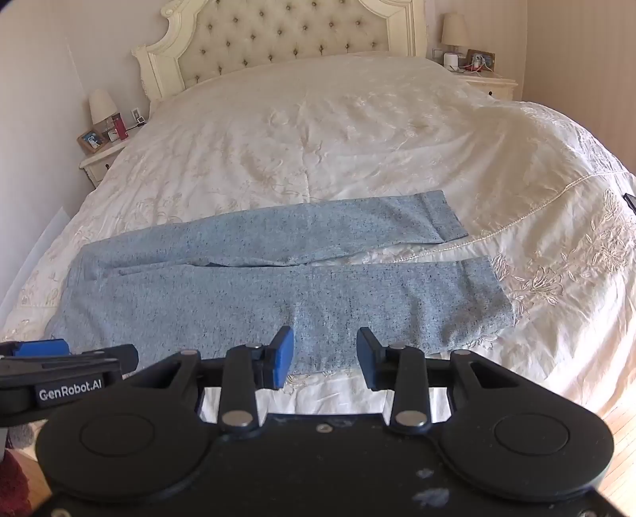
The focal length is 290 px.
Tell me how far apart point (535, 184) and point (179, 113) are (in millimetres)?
1570

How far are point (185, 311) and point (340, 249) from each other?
0.276 meters

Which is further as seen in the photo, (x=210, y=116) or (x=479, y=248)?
(x=210, y=116)

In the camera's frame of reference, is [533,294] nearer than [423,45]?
Yes

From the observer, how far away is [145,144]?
1073 mm

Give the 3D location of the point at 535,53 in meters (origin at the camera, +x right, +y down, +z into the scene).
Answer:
(1.848, -1.818, 1.571)

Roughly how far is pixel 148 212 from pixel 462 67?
2.150m

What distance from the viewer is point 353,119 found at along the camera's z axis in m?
0.881

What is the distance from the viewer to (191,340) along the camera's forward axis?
403mm

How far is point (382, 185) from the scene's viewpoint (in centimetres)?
60.6

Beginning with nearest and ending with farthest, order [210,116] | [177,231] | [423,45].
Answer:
[177,231], [210,116], [423,45]

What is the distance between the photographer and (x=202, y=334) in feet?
1.337

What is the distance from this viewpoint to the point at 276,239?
519 mm

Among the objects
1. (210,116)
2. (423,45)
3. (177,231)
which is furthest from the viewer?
(423,45)

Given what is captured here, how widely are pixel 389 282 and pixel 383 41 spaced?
6.131 feet

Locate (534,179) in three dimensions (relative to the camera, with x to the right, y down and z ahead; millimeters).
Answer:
(410, -158, 454)

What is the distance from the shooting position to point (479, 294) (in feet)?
1.244

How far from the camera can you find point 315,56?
1.558 m

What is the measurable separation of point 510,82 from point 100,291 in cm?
251.6

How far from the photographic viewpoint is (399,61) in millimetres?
1360

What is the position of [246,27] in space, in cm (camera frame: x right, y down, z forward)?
(-48.6, -143.9, 134.9)

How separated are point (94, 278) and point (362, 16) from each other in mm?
1977

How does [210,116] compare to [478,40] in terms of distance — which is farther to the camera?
[478,40]
